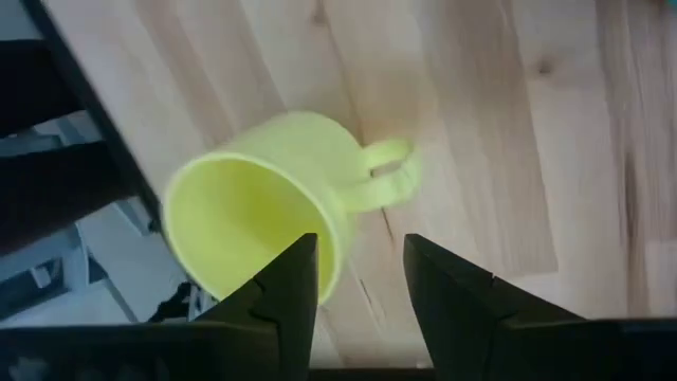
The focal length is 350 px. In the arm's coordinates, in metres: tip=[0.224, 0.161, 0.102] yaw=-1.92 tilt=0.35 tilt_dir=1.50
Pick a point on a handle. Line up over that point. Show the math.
Handle: at (386, 189)
Spot straight below the gripper: (390, 201)
Gap right in the image: about -0.003 m
Gap up in the image: about 0.004 m
Image right, in the arm's axes = (cos(yaw), sin(yaw)) = (cos(-1.92), sin(-1.92)) = (-0.342, -0.940)
Image up, in the arm's axes = (-sin(yaw), cos(yaw)) = (0.940, -0.342)
Move = gap right * image right + gap up * image up = -0.003 * (-0.342, -0.940) + 0.004 * (0.940, -0.342) = (0.005, 0.001) m
Goal = tip + move = (0.224, 0.161) + (0.005, 0.001) = (0.229, 0.162) m
Distance to move = sqrt(0.005^2 + 0.001^2) = 0.005 m
Lined up before moving (within 0.02 m)? 0.005 < 0.02, so yes
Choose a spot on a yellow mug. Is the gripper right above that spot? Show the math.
Yellow mug: at (280, 186)
Spot straight below the gripper: (390, 201)
Gap right in the image: about -0.071 m
Gap up in the image: about -0.023 m (measured in the arm's xy plane; from this camera angle, the point appears above the landing spot)
Image right, in the arm's axes = (cos(yaw), sin(yaw)) = (cos(-1.92), sin(-1.92)) = (-0.342, -0.940)
Image up, in the arm's axes = (-sin(yaw), cos(yaw)) = (0.940, -0.342)
Move = gap right * image right + gap up * image up = -0.071 * (-0.342, -0.940) + (-0.023) * (0.940, -0.342) = (0.003, 0.075) m
Goal = tip + move = (0.224, 0.161) + (0.003, 0.075) = (0.227, 0.236) m
Distance to move = sqrt(0.003^2 + 0.075^2) = 0.075 m
Lined up (within 0.02 m)? 0.075 >= 0.02, so no
